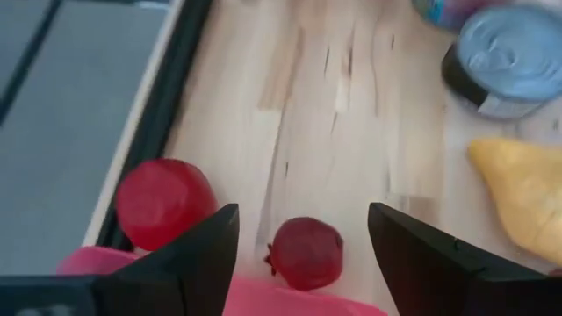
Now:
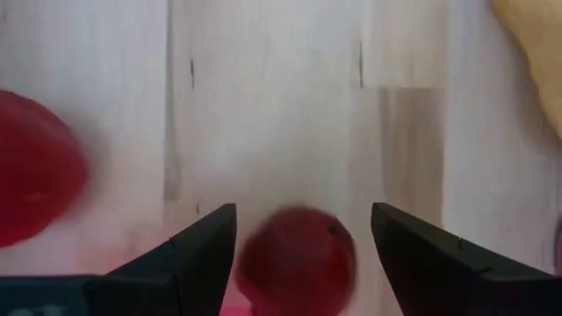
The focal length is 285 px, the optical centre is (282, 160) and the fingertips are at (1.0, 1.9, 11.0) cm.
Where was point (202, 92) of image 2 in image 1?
[290, 181]
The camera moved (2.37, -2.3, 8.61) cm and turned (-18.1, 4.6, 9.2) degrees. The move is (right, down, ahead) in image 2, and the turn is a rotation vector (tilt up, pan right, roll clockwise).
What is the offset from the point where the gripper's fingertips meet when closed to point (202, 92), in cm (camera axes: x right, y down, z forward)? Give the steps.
In image 1: (290, 181)
Lens distortion: small
With the camera's turn undone = (290, 181) rotated by (18.1, -4.6, -9.2) degrees = (263, 90)
Shift in x = 263 - 202 = 61 px
Pixels from centre = 263 - 282 = -19 px
Depth = (focal length · move right - pixels from centre · move ahead) / shift = (285 · 2.37 - (-19) · 8.61) / 61 = (675.45 - (-163.59)) / 61 = 839.04 / 61 = 13.8 cm
Right of the camera = (x - centre x) · depth / focal length = (202 - 282) · 13.8 / 285 = -3.9 cm
Down from the camera = (y - centre y) · depth / focal length = (92 - 160) · 13.8 / 285 = -3.3 cm
From the fingertips = (right, down, depth) - fingertips = (-3.9, -3.3, 13.8) - (1.0, 1.9, 11.0) = (-4.9, -5.2, 2.8) cm
If I closed now, would that point be between the fingertips? no
